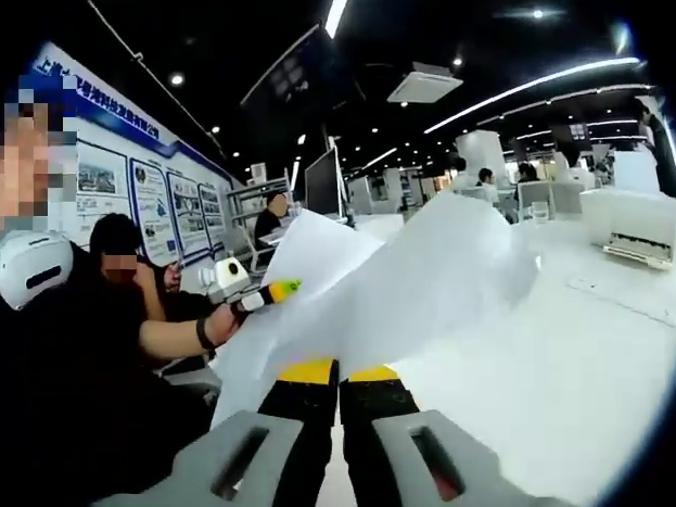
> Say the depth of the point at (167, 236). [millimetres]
1923
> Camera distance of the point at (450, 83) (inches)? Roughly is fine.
89
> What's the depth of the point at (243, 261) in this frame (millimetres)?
3736
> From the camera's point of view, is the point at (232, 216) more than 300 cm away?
Yep
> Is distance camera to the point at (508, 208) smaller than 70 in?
Nope
